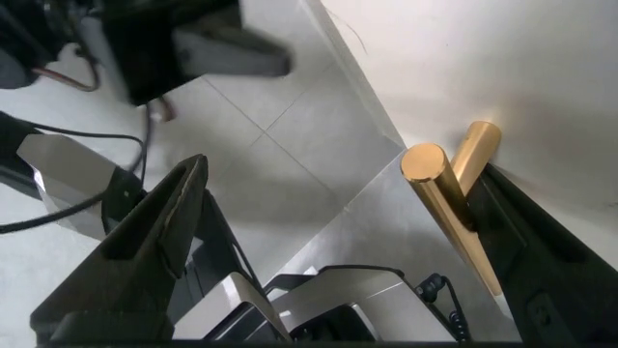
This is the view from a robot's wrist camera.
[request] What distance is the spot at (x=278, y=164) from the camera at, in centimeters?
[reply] 69.3
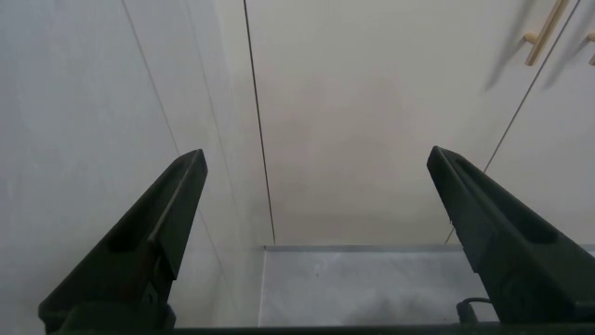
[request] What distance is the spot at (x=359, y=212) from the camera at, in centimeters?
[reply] 63.0
